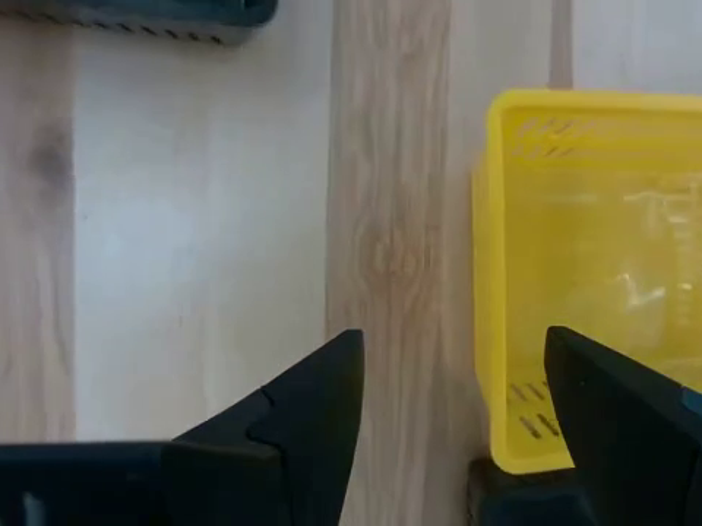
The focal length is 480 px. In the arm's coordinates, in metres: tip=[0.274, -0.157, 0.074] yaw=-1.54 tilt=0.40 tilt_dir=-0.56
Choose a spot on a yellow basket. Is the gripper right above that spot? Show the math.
Yellow basket: pixel (674, 209)
Going straight down, the gripper lands at: (388, 310)
Offset right in the image ≈ 0.133 m
Offset up in the image ≈ 0.044 m
Image right, in the arm's axes = (cos(yaw), sin(yaw)) = (cos(-1.54), sin(-1.54)) = (0.031, -1.000)
Image up, in the arm's axes = (-sin(yaw), cos(yaw)) = (1.000, 0.031)
Move = offset right · image right + offset up · image up = 0.133 · (0.031, -1.000) + 0.044 · (1.000, 0.031) = (0.048, -0.132) m
Target = tip + move = (0.274, -0.157) + (0.048, -0.132) = (0.322, -0.289) m
Distance to move = √(0.048² + (-0.132)²) = 0.140 m
Lined up (within 0.02 m)? 0.140 ≥ 0.02, so no
